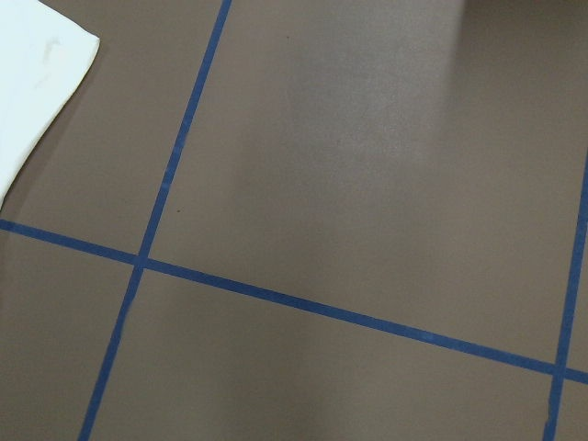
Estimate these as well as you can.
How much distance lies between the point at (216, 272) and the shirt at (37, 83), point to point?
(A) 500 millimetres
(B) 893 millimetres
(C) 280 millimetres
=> (C)
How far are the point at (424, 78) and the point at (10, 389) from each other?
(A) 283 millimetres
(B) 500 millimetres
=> (B)
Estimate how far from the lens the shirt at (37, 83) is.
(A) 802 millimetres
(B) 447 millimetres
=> (B)
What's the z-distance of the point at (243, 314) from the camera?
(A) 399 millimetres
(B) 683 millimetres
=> (A)
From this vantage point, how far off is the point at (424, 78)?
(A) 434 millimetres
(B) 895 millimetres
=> (A)
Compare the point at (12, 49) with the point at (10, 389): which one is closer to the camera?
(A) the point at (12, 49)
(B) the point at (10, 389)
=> (B)
